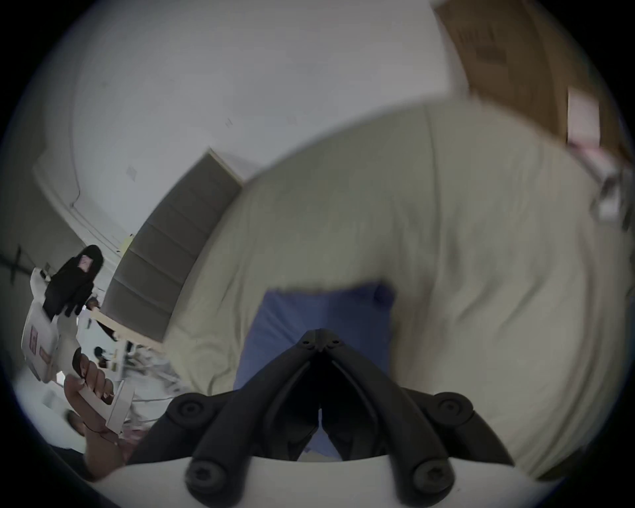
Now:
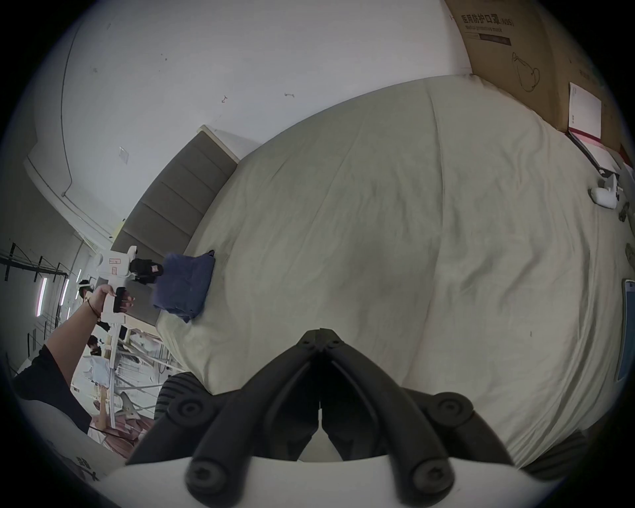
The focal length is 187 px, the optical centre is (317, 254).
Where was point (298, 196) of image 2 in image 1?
[299, 224]
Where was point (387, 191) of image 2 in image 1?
[384, 220]
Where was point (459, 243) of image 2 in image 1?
[455, 273]
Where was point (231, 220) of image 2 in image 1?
[235, 244]
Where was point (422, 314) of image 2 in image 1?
[416, 345]
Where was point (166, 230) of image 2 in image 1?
[171, 250]
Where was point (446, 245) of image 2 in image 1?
[441, 275]
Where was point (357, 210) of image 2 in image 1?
[355, 240]
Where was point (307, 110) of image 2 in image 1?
[308, 132]
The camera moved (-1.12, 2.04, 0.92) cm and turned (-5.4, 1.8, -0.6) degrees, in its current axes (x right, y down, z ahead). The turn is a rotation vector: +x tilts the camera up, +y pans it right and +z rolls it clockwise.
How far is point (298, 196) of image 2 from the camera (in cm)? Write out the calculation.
Same point in image 1: (299, 224)
Lens distortion: small
With the camera's turn undone = (299, 224) rotated by (5.4, -1.8, 0.6) degrees = (293, 205)
Disparity in y = 205 - 196 = 9 px, too small to triangulate
Estimated depth ≈ 42.4 cm
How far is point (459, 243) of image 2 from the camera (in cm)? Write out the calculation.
Same point in image 1: (455, 273)
Lens distortion: too large to triangulate
Estimated depth ≈ 18.9 cm
